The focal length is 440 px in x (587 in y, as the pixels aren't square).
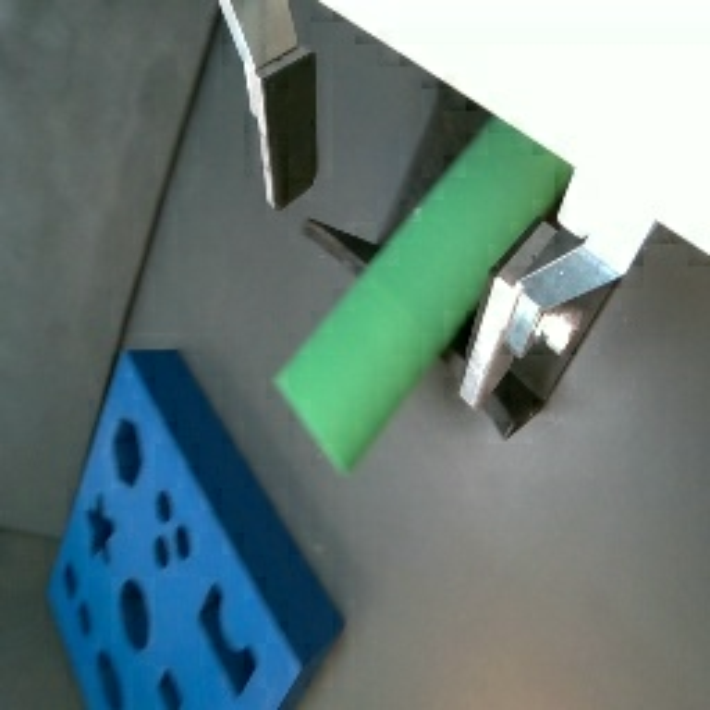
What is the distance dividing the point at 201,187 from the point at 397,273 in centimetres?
25.4

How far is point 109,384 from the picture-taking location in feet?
1.467

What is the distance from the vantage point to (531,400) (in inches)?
8.06

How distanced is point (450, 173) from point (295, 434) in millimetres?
180

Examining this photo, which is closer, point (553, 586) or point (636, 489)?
point (636, 489)

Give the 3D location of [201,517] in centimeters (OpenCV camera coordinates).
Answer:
(-10.0, 8.2, 29.6)

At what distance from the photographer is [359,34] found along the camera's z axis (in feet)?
0.924

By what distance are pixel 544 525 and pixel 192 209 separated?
0.323 m

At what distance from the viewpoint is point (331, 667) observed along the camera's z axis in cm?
30.0

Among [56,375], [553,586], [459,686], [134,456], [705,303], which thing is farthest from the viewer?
[56,375]

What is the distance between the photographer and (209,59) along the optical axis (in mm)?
359

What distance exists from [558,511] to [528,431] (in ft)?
0.110

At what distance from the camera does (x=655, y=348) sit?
0.650 feet

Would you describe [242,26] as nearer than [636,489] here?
Yes

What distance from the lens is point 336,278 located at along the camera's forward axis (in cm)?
29.4

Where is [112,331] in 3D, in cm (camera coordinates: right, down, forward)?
(-23.0, -2.0, 42.3)

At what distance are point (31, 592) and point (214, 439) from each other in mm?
295

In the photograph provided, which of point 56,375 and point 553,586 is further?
point 56,375

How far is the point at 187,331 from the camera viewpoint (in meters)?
0.380

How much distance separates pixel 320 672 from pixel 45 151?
381 millimetres

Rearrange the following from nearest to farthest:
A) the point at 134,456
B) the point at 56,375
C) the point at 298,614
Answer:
1. the point at 298,614
2. the point at 134,456
3. the point at 56,375

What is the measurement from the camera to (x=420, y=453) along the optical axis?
0.861 feet

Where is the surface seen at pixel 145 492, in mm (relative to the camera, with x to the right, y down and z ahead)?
(-154, 77, 331)
